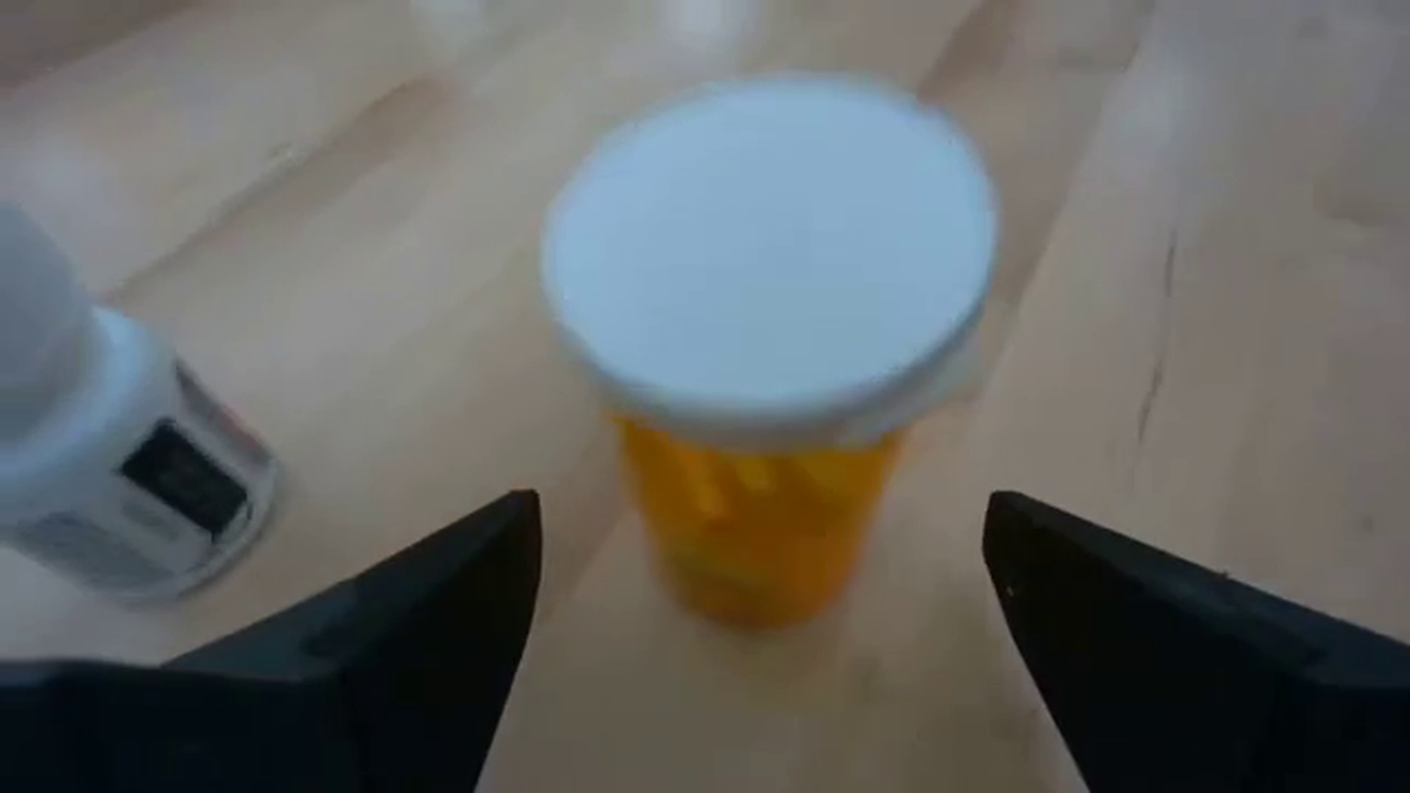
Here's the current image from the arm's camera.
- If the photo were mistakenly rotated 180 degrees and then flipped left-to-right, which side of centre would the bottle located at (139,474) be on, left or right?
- left
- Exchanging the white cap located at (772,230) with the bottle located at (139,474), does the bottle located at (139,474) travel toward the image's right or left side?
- right
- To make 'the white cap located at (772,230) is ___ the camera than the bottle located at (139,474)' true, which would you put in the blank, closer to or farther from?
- closer to
